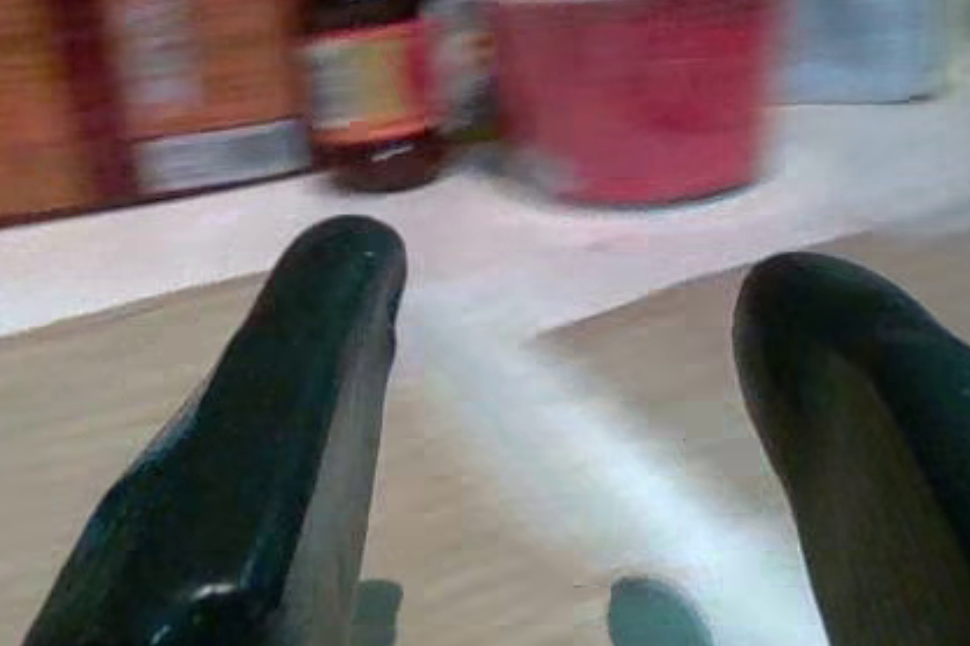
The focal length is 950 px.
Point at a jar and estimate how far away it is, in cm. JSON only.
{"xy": [367, 33], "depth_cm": 38.5}
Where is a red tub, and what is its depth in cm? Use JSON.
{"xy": [635, 75], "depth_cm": 32.9}
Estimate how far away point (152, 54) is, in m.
0.403
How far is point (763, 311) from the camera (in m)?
0.098
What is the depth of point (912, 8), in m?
0.424
